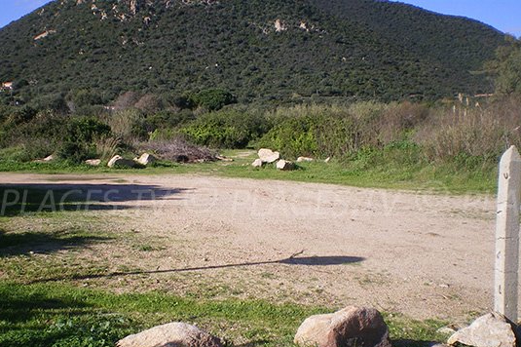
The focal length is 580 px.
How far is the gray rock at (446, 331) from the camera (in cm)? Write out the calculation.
Opposite edges: (438, 329), (455, 332)
Physical span ≈ 15.3 cm
Span in pixels = sqrt((455 - 438)^2 + (332 - 329)^2) = 17 px
Distance = focal length * physical span / span in pixels = 580 * 15.3 / 17 = 522.0 cm
